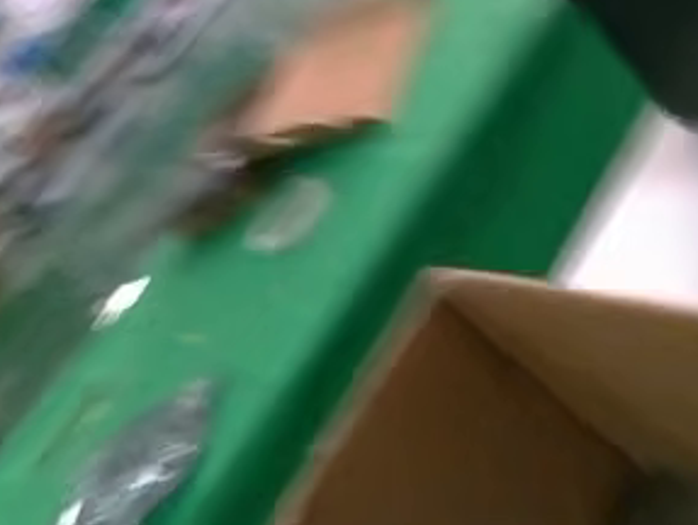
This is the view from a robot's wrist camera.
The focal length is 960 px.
How far away from the viewer does the point at <633, 183> sit?
a. 123.8 centimetres b. 39.8 centimetres c. 58.1 centimetres d. 84.8 centimetres
Answer:
c
How far away from the viewer does the point at <57, 475> sit?
a. 33.1 centimetres b. 59.1 centimetres c. 18.6 centimetres d. 105.4 centimetres
Answer:
d
How far away from the viewer does the point at <268, 198> sit?
a. 200.5 centimetres b. 111.1 centimetres c. 361.6 centimetres
Answer:
b
How far away from the viewer does the point at <475, 215> sit?
a. 163.4 centimetres b. 86.6 centimetres
Answer:
b
